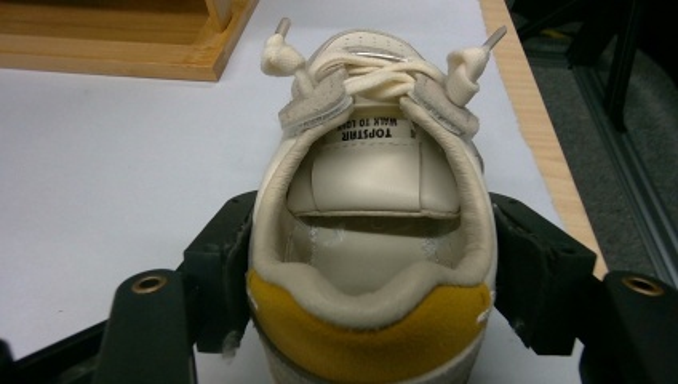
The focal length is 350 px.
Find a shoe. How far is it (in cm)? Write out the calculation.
Location: (370, 276)
Edge pixels: (258, 200), (491, 210)
Apparent size = sqrt((491 - 258)**2 + (210 - 200)**2) = 233 px
Physical size ~ 5.1 cm
Distance = focal length * physical size / apparent size = 350 * 5.1 / 233 = 7.7 cm
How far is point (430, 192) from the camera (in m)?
0.08
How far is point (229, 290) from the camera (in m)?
0.07
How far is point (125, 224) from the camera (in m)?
0.14
